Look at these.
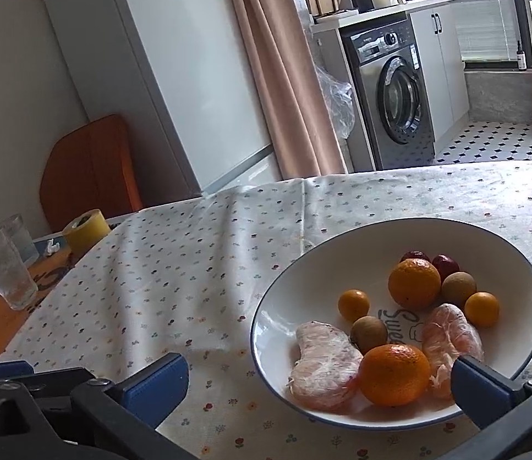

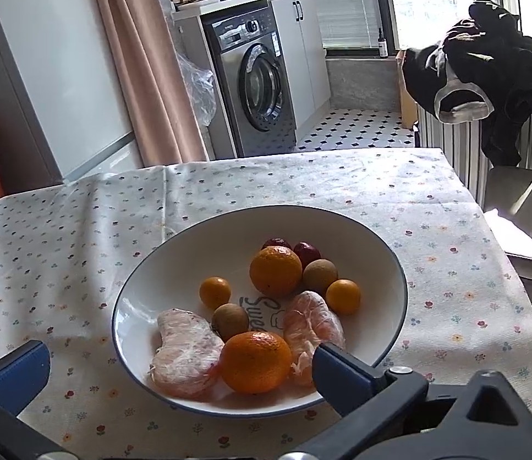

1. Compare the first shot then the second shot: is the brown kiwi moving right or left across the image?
left
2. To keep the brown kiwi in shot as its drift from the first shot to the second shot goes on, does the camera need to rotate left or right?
left
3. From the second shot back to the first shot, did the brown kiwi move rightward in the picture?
yes
